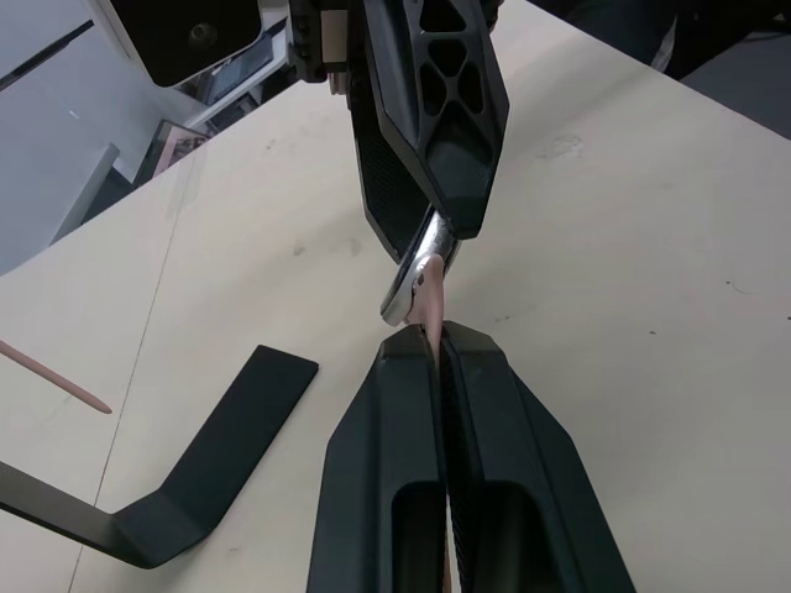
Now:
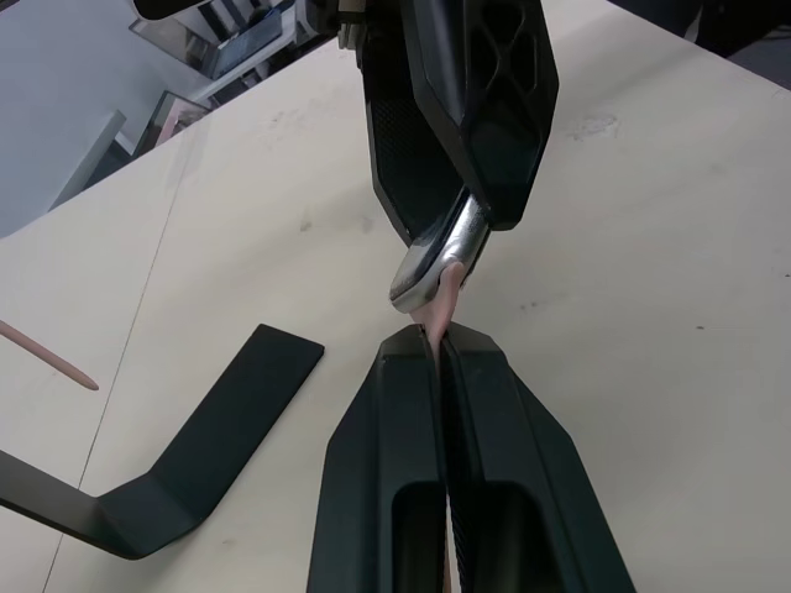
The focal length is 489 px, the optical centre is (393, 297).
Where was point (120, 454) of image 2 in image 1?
[132, 473]
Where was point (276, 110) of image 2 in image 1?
[268, 137]
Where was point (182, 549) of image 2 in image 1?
[193, 558]
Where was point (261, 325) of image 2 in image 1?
[259, 346]
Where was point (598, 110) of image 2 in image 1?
[564, 131]
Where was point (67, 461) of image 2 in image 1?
[83, 480]
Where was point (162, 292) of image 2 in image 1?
[166, 318]
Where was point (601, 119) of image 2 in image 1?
[566, 140]
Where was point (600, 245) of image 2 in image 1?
[565, 259]
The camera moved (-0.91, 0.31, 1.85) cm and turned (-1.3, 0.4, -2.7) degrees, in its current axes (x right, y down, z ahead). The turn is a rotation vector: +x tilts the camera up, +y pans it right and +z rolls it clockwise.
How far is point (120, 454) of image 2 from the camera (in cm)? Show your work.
In image 1: (132, 473)
Lens distortion: small
With the camera's turn undone = (132, 473) rotated by (1.3, -0.4, 2.7) degrees = (122, 449)
Shift in y = 449 - 454 = -5 px, too small to triangulate
Depth by eye: about 28.0 cm
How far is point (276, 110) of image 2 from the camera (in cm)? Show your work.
In image 1: (268, 137)
Lens distortion: small
With the camera's turn undone = (268, 137) rotated by (1.3, -0.4, 2.7) degrees = (271, 118)
Shift in y = 118 - 110 = 8 px, too small to triangulate
Depth by eye: about 54.0 cm
